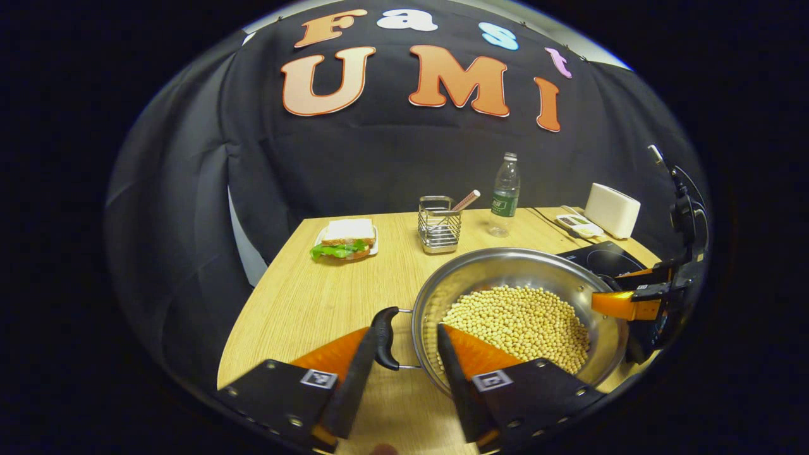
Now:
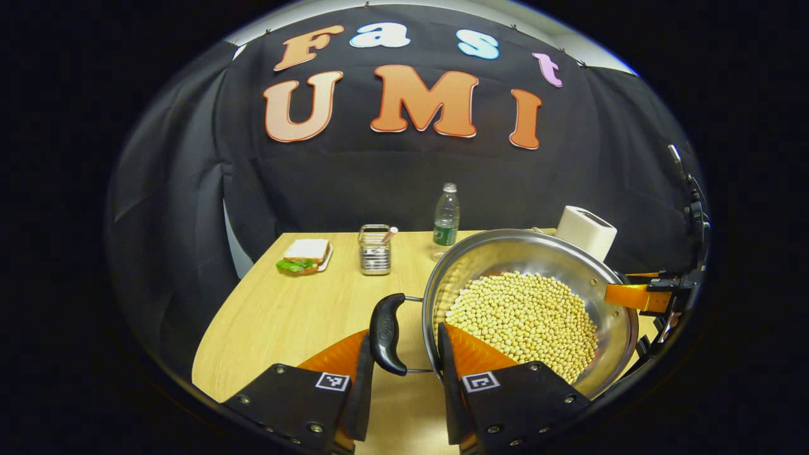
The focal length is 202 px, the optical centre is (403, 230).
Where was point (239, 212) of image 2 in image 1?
[246, 200]
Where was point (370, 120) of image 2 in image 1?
[407, 93]
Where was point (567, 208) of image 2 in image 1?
[595, 185]
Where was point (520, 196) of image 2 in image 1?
[548, 176]
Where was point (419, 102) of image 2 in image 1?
[456, 80]
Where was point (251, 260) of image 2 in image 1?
[263, 257]
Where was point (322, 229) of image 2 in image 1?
[349, 213]
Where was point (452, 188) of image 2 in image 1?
[513, 157]
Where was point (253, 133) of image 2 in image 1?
[264, 112]
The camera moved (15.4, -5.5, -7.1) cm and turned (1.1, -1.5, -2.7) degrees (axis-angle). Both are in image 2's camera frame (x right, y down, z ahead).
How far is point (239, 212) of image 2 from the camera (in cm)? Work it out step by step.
In image 1: (246, 200)
Lens distortion: too large to triangulate
Depth ~ 64.3 cm
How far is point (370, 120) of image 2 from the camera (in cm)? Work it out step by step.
In image 1: (407, 93)
Lens distortion: too large to triangulate
Depth ~ 56.7 cm
